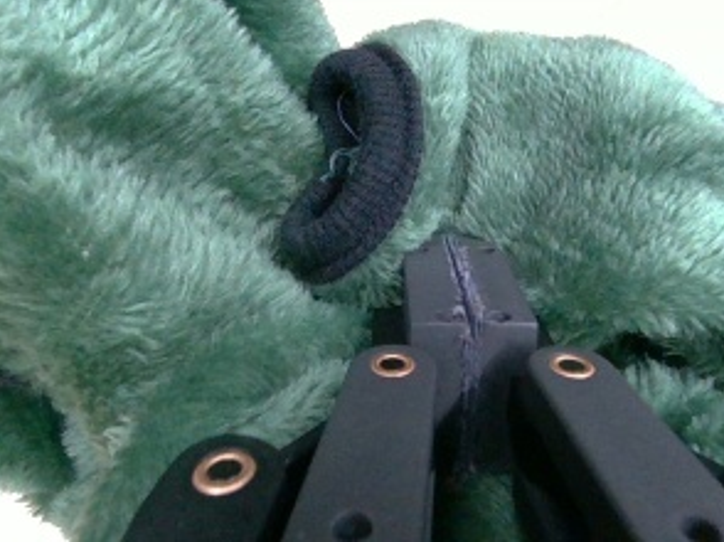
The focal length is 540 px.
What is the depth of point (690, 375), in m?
0.085
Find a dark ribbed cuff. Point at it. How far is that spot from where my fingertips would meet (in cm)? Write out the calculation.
Where the fingertips would meet: at (447, 282), depth ≈ 11.4 cm
Dark ribbed cuff: at (355, 161), depth ≈ 9.2 cm
Forward = object depth − fingertip depth = 9.2 − 11.4 = -2.2 cm
Right of the fingertips ≈ -1.7 cm
Down from the fingertips ≈ -2.2 cm
Straight-line distance = √(forward² + right² + down²) = √((-2.2)² + (-1.7)² + (-2.2)²) = 3.5 cm
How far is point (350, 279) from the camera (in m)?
0.093
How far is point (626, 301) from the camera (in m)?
0.085
